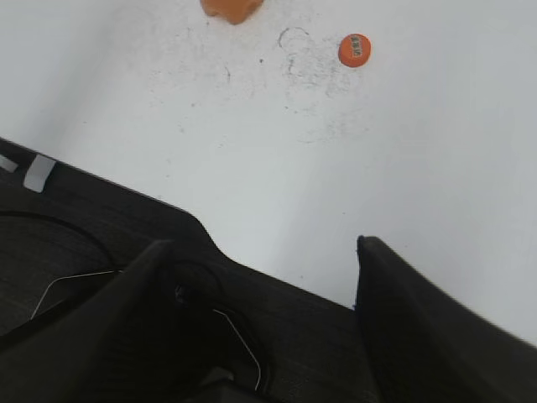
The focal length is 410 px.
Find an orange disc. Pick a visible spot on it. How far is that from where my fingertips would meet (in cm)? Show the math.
Where the fingertips would meet: at (266, 272), depth ≈ 12.1 cm
Orange disc: at (355, 48), depth ≈ 38.0 cm
Forward = object depth - fingertip depth = 38.0 - 12.1 = 25.9 cm
Right of the fingertips ≈ 7.9 cm
Down from the fingertips ≈ -15.2 cm
Straight-line distance = sqrt(forward^2 + right^2 + down^2) = sqrt(25.9^2 + 7.9^2 + (-15.2)^2) = 31.1 cm
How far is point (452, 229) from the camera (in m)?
0.341
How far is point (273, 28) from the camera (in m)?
0.405
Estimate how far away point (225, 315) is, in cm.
105.5
